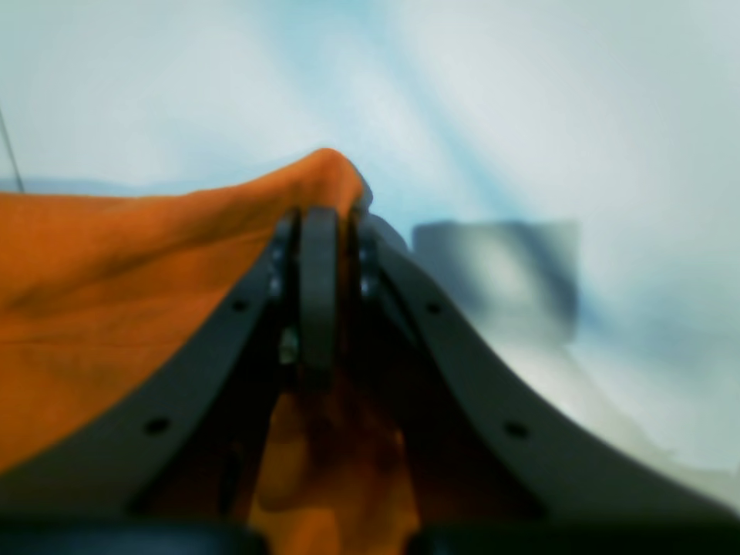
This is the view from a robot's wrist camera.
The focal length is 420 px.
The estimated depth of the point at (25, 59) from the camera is 4 inches.
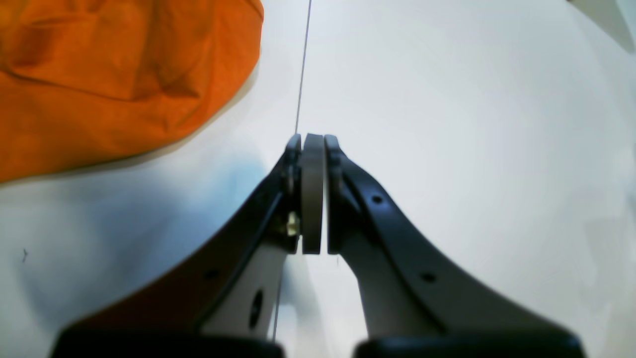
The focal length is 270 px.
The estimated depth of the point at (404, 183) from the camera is 8 inches.
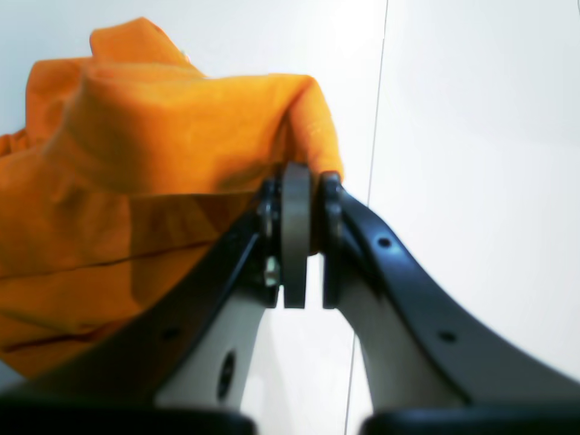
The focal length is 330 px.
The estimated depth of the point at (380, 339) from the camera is 3 inches.
